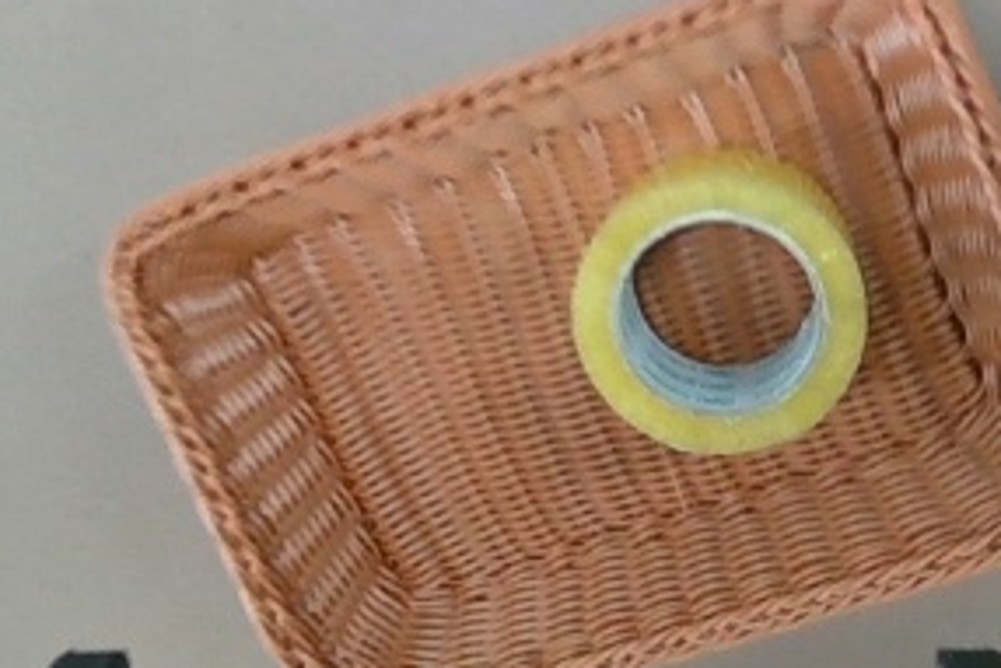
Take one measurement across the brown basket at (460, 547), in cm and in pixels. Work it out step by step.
Physical size ≈ 24.0 cm
Endpoints: (504, 71), (719, 644)
Size in pixels = √((719 - 504)² + (644 - 71)²) = 612 px
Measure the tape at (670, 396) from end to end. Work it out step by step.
Physical size ≈ 11.4 cm
Endpoints: (684, 158), (749, 448)
Size in pixels = √((749 - 684)² + (448 - 158)²) = 297 px
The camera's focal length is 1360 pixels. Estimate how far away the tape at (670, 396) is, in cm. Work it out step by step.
Depth = focal length × physical size / size in pixels = 1360 × 11.4 / 297 = 52.2 cm
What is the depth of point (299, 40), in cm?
56.4
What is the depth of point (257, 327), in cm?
57.5
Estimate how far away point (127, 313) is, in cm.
52.6
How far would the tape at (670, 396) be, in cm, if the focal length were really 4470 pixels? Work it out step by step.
Depth = focal length × physical size / size in pixels = 4470 × 11.4 / 297 = 171.6 cm
